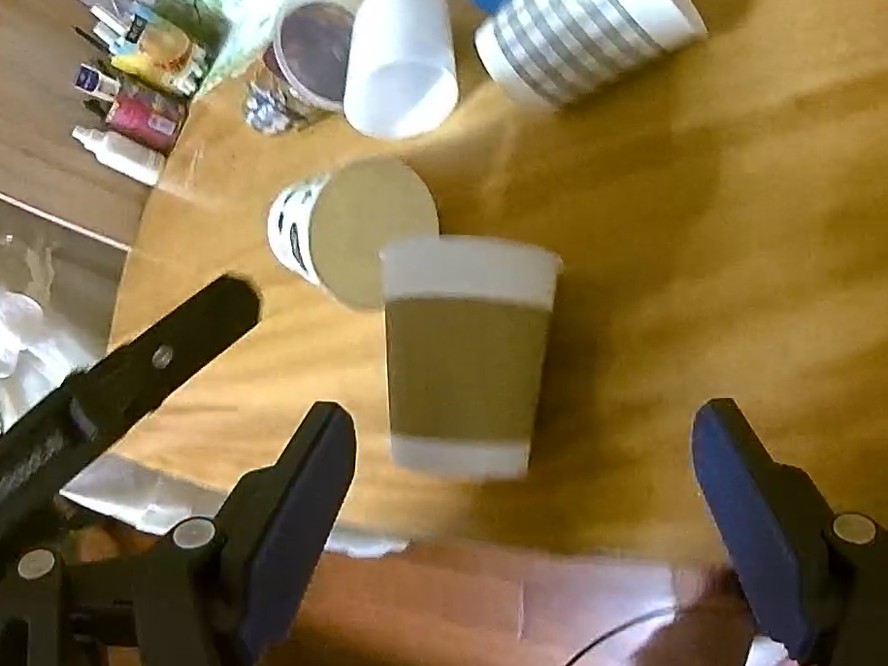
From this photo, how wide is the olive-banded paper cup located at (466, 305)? approx. 5.8 centimetres
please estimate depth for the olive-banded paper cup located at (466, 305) approx. 20.5 centimetres
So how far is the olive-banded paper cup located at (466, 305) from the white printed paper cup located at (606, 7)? approx. 12.6 centimetres
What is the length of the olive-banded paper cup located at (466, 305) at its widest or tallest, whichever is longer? approx. 8.6 centimetres
